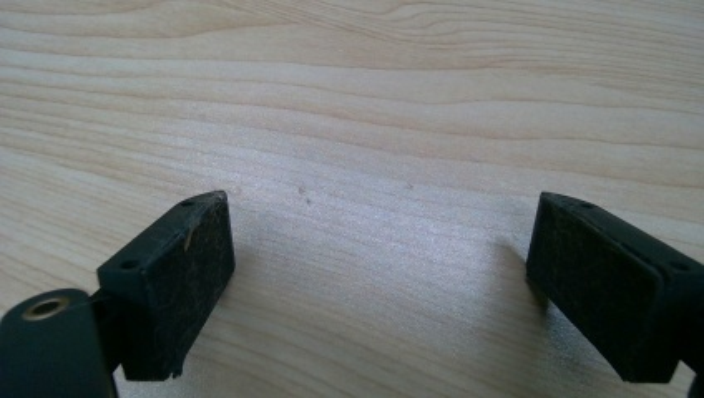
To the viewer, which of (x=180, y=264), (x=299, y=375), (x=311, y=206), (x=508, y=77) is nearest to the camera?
(x=180, y=264)

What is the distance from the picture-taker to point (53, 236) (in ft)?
0.346

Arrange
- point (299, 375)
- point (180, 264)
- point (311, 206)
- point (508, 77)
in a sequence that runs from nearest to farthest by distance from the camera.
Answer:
point (180, 264) → point (299, 375) → point (311, 206) → point (508, 77)

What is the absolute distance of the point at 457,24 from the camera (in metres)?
0.149

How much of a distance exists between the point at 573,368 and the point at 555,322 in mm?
12

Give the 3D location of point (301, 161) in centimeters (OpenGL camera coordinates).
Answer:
(-1.6, 1.2, -11.8)

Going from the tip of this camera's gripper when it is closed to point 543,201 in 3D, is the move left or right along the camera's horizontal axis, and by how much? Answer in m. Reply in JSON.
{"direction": "right", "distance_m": 0.038}

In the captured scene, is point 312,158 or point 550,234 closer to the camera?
point 550,234

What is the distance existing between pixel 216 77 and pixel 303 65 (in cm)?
3.2

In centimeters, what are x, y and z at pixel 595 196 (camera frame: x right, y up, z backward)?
(7.8, 0.1, -11.5)

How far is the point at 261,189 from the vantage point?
11.3 cm

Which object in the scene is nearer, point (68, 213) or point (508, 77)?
point (68, 213)

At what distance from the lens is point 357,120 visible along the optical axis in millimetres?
126

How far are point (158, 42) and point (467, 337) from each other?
0.500ft

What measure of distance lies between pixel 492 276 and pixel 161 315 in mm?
84

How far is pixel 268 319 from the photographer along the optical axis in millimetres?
96

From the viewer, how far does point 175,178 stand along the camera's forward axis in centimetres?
11.5

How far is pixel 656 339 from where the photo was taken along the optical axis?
0.202 ft

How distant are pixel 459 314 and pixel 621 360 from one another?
0.124 ft

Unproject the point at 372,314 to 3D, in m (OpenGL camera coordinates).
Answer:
(0.006, -0.031, -0.097)

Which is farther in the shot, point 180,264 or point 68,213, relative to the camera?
point 68,213

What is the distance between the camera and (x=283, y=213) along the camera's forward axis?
0.361 ft

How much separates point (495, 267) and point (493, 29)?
10.2 centimetres

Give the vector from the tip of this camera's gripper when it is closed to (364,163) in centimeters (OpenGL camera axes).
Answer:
(-0.5, 1.8, -0.6)

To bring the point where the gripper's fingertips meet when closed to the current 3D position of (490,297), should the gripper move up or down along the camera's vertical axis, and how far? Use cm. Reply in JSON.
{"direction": "down", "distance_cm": 2.1}

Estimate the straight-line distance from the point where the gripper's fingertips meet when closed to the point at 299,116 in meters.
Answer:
0.046

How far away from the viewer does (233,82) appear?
133 mm
